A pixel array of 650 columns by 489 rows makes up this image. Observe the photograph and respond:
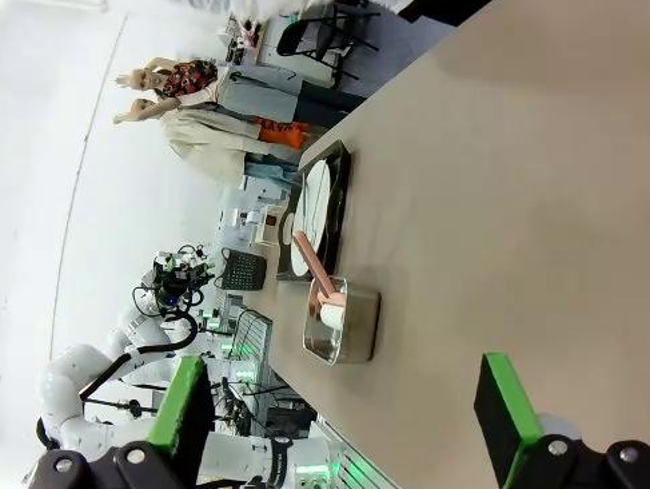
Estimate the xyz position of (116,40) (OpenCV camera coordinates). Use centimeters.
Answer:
(-213.6, -204.1, 430.7)

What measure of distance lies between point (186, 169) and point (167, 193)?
290 mm

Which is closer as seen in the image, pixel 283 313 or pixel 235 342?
pixel 283 313

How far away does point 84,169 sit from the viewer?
412.3 centimetres

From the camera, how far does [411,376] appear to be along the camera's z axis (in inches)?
22.02

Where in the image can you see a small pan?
(339,319)

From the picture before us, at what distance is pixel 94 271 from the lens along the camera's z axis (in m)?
4.106

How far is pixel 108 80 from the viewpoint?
13.962 ft

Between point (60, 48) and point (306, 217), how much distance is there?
14.488 ft

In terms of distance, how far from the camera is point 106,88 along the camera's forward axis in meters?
4.246

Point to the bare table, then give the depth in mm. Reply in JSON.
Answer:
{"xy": [567, 201], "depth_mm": 365}

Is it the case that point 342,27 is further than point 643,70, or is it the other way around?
point 342,27

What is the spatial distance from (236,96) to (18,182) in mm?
2827

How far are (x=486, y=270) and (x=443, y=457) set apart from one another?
7.89 inches

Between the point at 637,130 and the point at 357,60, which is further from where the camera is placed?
the point at 357,60

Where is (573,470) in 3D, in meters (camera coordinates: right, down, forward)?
(0.051, 0.048, 0.084)

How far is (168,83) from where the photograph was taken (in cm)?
281.7

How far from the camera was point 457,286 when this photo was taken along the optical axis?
50.5cm

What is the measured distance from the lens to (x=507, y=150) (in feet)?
1.496
